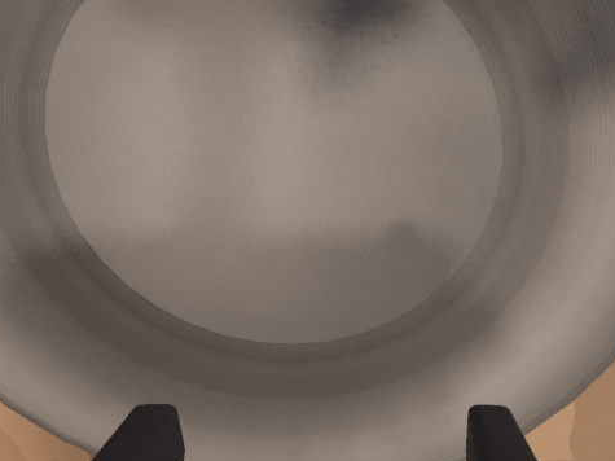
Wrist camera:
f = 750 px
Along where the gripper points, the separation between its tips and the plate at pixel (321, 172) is 7.2 centimeters.
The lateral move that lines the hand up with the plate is 0.6 centimeters to the left.
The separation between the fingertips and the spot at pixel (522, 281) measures 7.9 centimeters.
